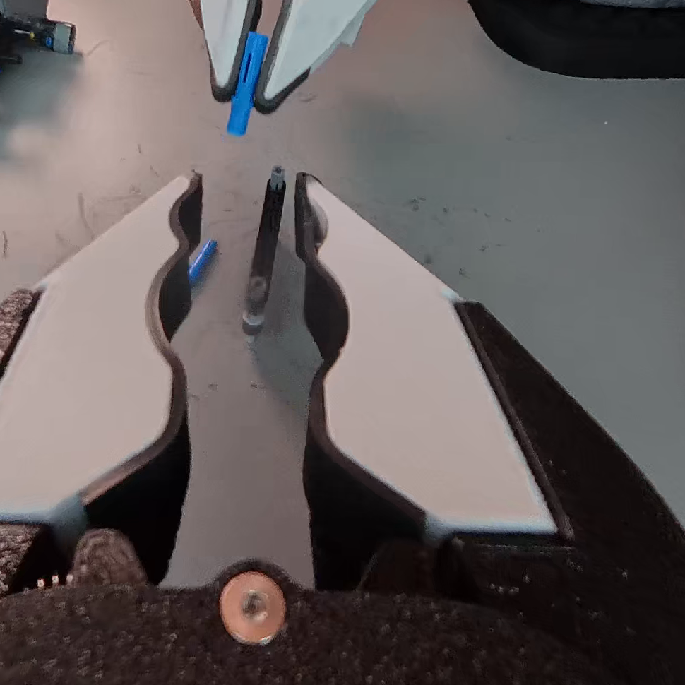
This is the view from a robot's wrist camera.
Q: The spot at pixel (x=377, y=390) or the blue pin @ (x=245, y=91): which one is nearer the camera? Reply in plain English.
A: From the camera's viewpoint, the closer of the spot at pixel (x=377, y=390) and the blue pin @ (x=245, y=91) is the spot at pixel (x=377, y=390).
Q: From where this photo was taken, how far away is the black axle @ (x=265, y=245)? Reply in plain English.
A: The distance between the lens and the black axle @ (x=265, y=245) is 0.191 m.
Q: Camera-to-grey table @ (x=489, y=186) range? Reply in plain English.
A: Judging by eye, the grey table @ (x=489, y=186) is 0.266 m from the camera.
Q: Would you say the spot at pixel (x=66, y=518) or the spot at pixel (x=543, y=22) is farther from the camera? Reply in plain English.
A: Ranking the spot at pixel (x=66, y=518) and the spot at pixel (x=543, y=22) by depth, the farther comes out as the spot at pixel (x=543, y=22).
